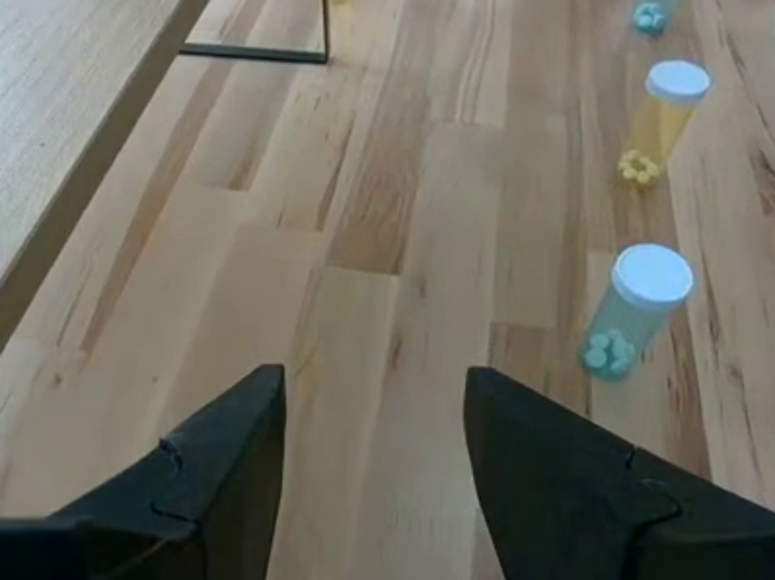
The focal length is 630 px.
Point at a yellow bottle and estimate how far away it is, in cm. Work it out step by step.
Pixel: (678, 80)
Opposite edges: (625, 181), (688, 62)
Apparent size = √((688 − 625)² + (181 − 62)²) = 135 px
Physical size ≈ 6.7 cm
Distance = focal length × physical size / apparent size = 630 × 6.7 / 135 = 31.3 cm
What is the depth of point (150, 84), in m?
0.184
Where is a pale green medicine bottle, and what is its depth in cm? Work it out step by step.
Pixel: (651, 273)
Opposite edges: (607, 292), (658, 332)
Apparent size = √((658 − 607)² + (332 − 292)²) = 65 px
Physical size ≈ 2.5 cm
Distance = focal length × physical size / apparent size = 630 × 2.5 / 65 = 24.2 cm
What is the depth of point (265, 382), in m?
0.097
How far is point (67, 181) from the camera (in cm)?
15.2
